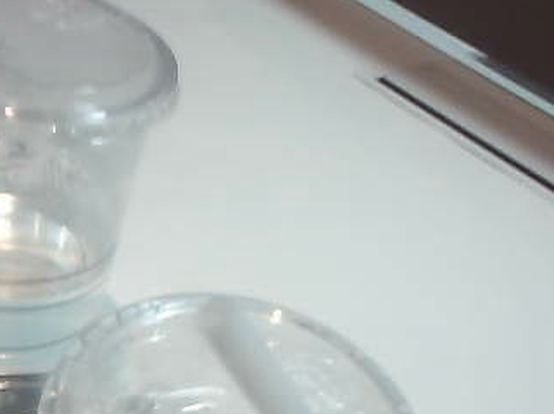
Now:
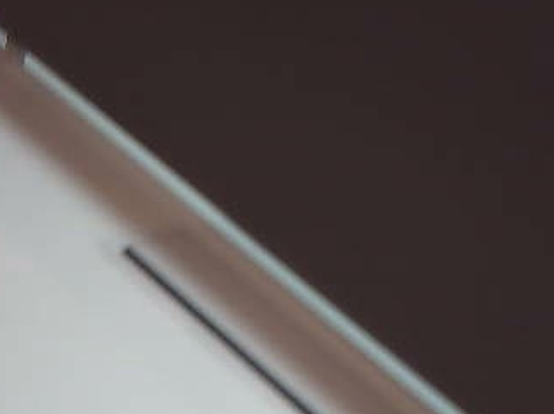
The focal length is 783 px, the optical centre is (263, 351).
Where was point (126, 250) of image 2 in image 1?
[380, 79]
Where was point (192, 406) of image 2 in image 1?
[471, 203]
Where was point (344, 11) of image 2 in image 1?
out of view
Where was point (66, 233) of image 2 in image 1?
[321, 66]
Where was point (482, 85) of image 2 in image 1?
out of view
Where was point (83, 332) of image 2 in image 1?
[354, 141]
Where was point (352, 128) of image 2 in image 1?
out of view
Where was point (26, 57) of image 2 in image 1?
out of view
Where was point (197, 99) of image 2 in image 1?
out of view
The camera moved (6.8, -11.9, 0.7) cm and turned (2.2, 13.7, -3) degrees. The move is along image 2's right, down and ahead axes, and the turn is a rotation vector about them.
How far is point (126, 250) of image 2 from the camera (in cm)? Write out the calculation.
Match in image 1: (380, 79)
Lens distortion: small
Without the rotation = (380, 79) rotated by (-2.2, -13.7, 3) degrees = (205, 116)
Shift in y = 116 - 250 = -134 px
Pixels from centre = 116 - 351 = -235 px
Depth = (focal length * move down - pixels from centre * move ahead) / shift = (783 * (-11.9) - (-235) * 0.7) / (-134) = (-9317.7 - (-164.5)) / (-134) = -9153.2 / (-134) = 68.3 cm
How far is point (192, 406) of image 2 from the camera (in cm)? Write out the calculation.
Match in image 1: (471, 203)
Lens distortion: small
Without the rotation = (471, 203) rotated by (-2.2, -13.7, 3) degrees = (285, 244)
Shift in y = 244 - 406 = -162 px
Pixels from centre = 244 - 351 = -107 px
Depth = (focal length * move down - pixels from centre * move ahead) / shift = (783 * (-11.9) - (-107) * 0.7) / (-162) = (-9317.7 - (-74.9)) / (-162) = -9242.8 / (-162) = 57.1 cm
